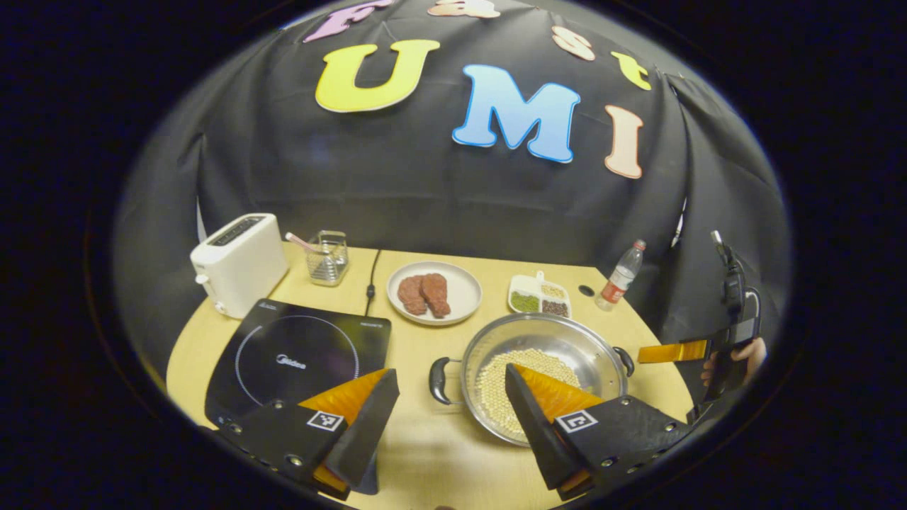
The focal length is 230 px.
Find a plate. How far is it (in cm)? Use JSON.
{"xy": [464, 289], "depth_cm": 55.6}
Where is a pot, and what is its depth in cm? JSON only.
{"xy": [543, 331], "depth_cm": 39.8}
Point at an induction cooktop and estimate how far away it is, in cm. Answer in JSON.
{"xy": [300, 349], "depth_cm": 27.1}
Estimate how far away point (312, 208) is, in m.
0.589
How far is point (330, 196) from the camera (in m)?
0.579
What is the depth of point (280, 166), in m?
0.488
